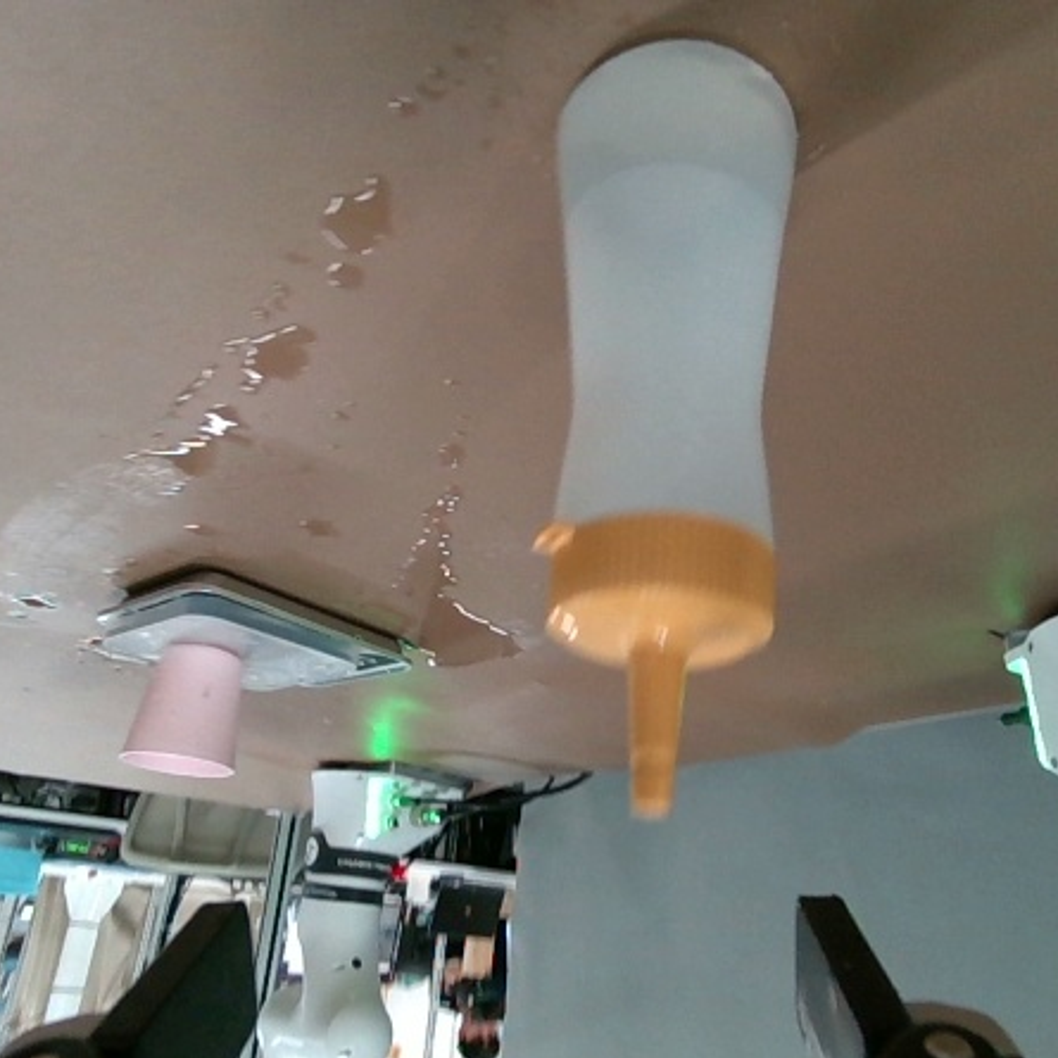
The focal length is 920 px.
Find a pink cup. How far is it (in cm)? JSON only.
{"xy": [184, 735], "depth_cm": 62.2}
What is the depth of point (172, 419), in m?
0.45
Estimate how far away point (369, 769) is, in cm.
129.3
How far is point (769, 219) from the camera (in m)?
0.24
